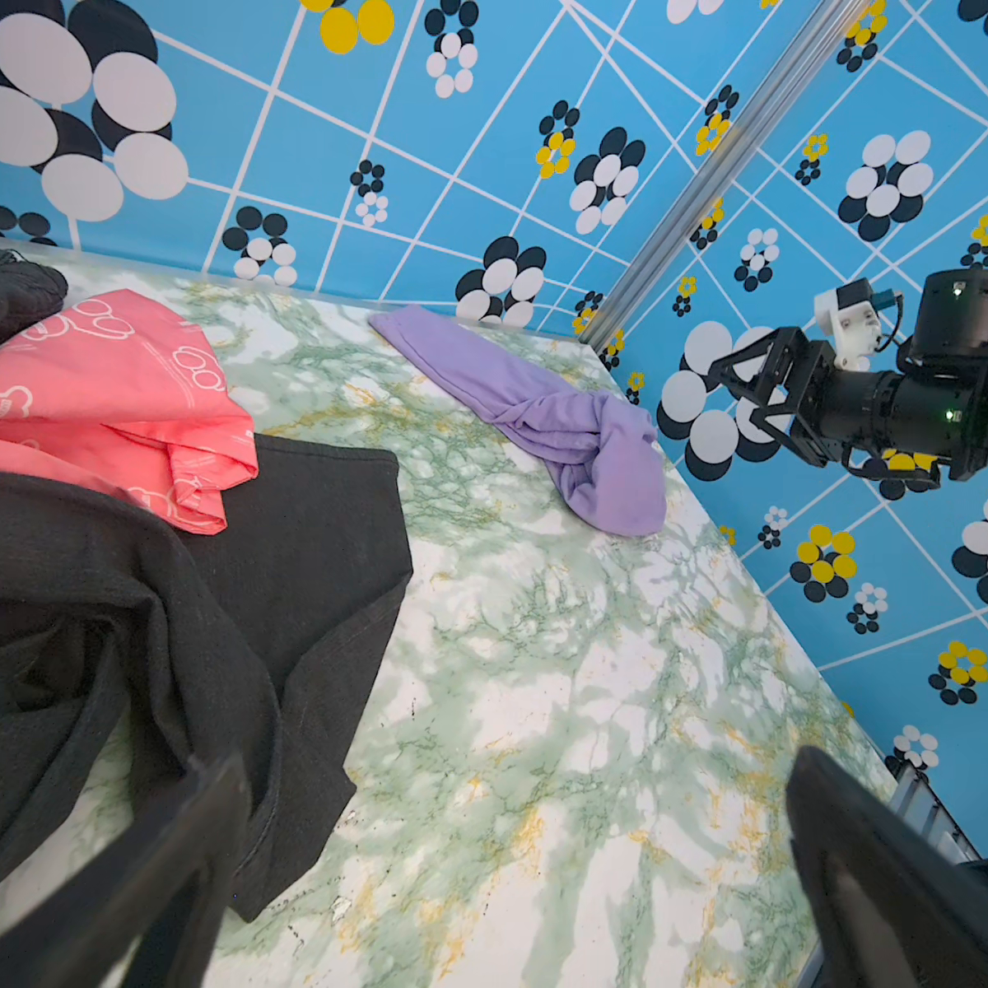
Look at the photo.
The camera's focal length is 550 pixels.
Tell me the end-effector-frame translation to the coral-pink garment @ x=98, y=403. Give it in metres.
Shift 0.235 metres left, 0.027 metres down and 0.240 metres forward.
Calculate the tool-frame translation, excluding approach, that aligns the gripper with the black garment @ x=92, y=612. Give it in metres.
To center the black garment @ x=92, y=612 on the tool axis, the gripper moves 0.206 metres left and 0.098 metres down.
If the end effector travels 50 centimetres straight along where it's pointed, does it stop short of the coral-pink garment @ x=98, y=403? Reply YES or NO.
NO
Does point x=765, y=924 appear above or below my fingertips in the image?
Point x=765, y=924 appears below the fingertips in the image.
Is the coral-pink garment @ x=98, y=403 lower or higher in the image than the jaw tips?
In the image, the coral-pink garment @ x=98, y=403 appears higher than the jaw tips.
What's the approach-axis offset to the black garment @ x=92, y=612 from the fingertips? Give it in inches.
That'd be 6.1 inches.
